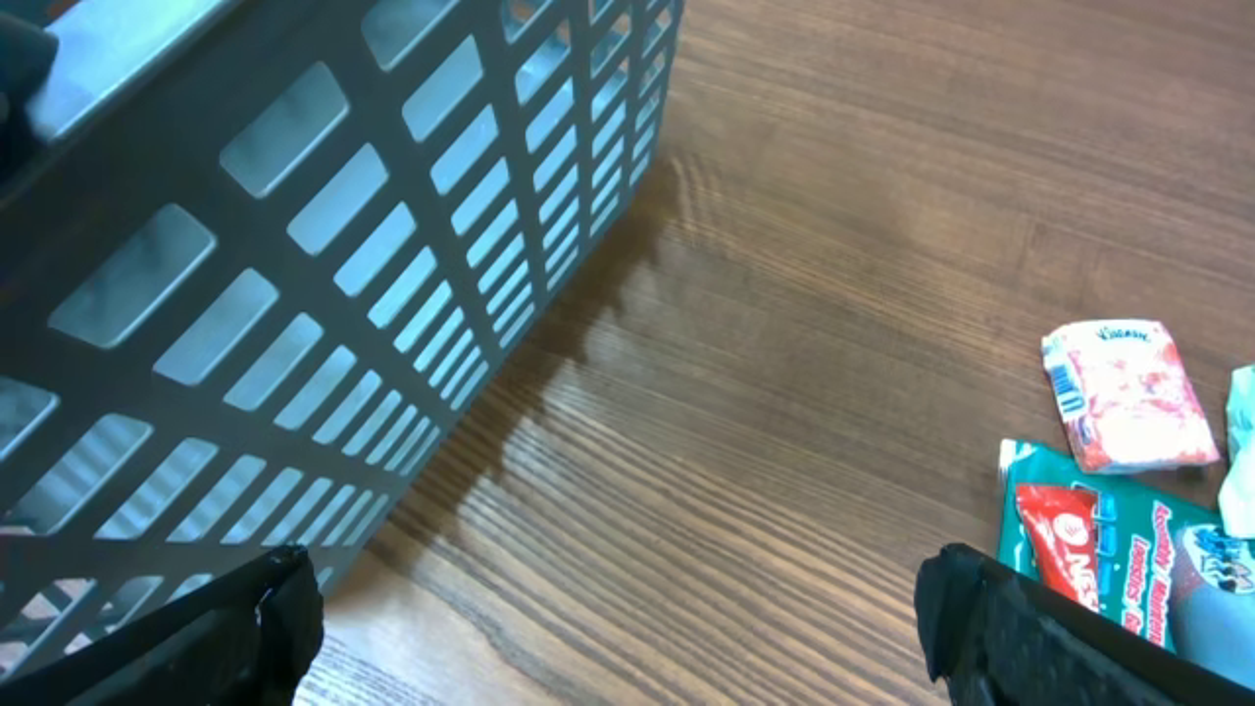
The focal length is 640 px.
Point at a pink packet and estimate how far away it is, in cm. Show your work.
Pixel: (1124, 393)
Endpoints: (1102, 320), (1150, 470)
Span in the image = sqrt((1150 - 1102)^2 + (470 - 320)^2) = 157 px
Real span: about 7.6 cm
Depth = focal length * real span / span in the image = 640 * 7.6 / 157 = 31.0 cm
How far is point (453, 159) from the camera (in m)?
0.167
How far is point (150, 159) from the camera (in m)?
0.091
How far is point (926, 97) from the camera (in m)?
0.411
